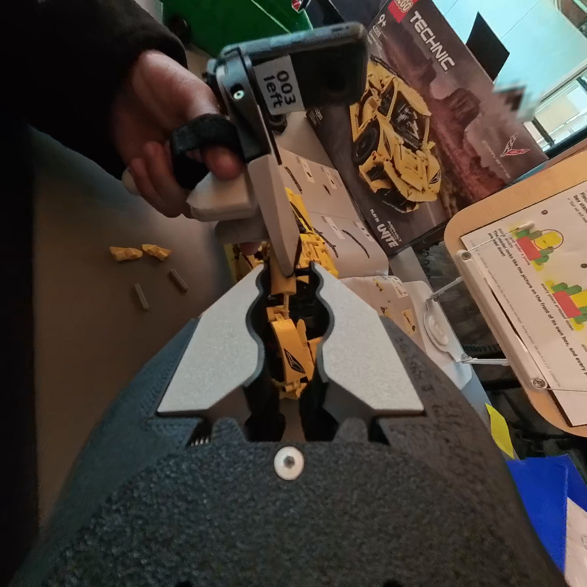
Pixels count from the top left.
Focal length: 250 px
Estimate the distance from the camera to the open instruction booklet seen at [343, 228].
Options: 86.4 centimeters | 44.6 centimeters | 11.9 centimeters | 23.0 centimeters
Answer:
44.6 centimeters
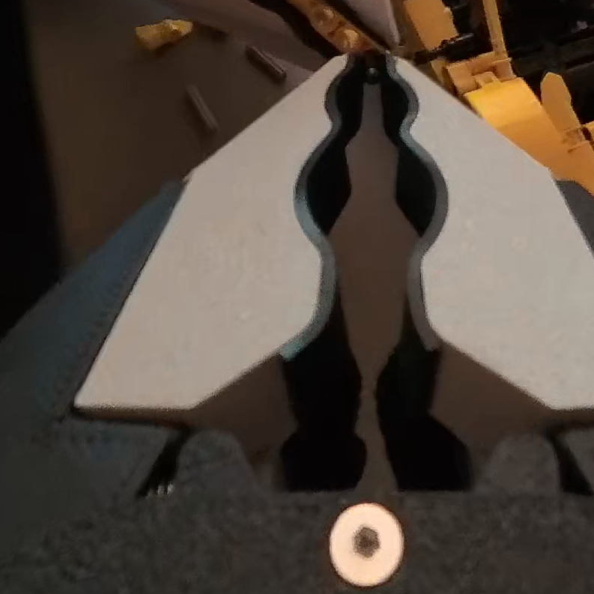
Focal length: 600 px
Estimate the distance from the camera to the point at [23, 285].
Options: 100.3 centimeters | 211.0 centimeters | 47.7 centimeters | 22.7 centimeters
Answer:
22.7 centimeters
